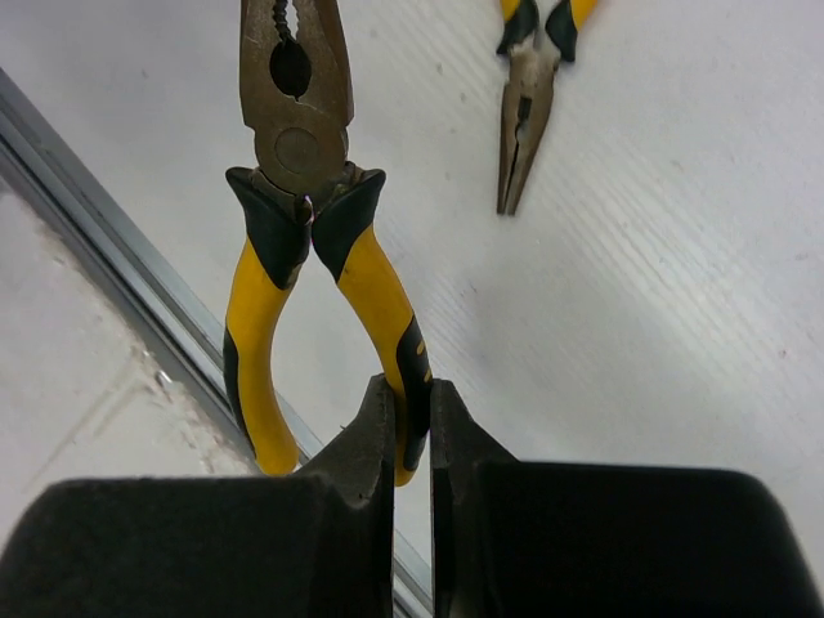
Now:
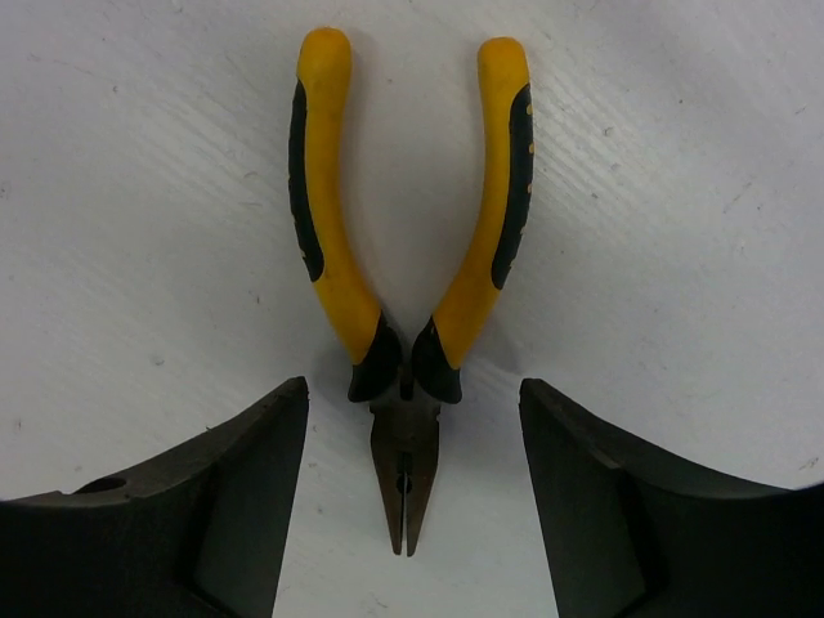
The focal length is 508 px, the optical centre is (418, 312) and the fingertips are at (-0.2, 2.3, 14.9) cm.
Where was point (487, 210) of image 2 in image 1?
out of view
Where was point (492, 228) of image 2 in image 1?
out of view
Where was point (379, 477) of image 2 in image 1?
[502, 128]
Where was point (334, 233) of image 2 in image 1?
out of view
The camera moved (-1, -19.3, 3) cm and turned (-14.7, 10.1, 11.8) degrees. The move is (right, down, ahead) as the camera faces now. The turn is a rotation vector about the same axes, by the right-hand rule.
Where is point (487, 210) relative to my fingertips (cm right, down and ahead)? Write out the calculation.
In image 1: out of view, so can't triangulate
Estimated depth ≈ 12.9 cm
Right of the camera = (x - centre x) * depth / focal length = (487 - 418) * 12.9 / 508 = 1.8 cm
Down from the camera = (y - centre y) * depth / focal length = (210 - 312) * 12.9 / 508 = -2.6 cm
Offset = (right, down, depth) - fingertips = (1.8, -2.6, 12.9) - (-0.2, 2.3, 14.9) = (2.0, -4.9, -2.0) cm
Is that point where the fingertips would close? no
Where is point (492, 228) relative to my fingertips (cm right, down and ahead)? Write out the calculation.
In image 1: out of view, so can't triangulate
Estimated depth ≈ 12.9 cm
Right of the camera = (x - centre x) * depth / focal length = (492 - 418) * 12.9 / 508 = 1.9 cm
Down from the camera = (y - centre y) * depth / focal length = (228 - 312) * 12.9 / 508 = -2.1 cm
Offset = (right, down, depth) - fingertips = (1.9, -2.1, 12.9) - (-0.2, 2.3, 14.9) = (2.1, -4.4, -2.0) cm
Is that point where the fingertips would close? no
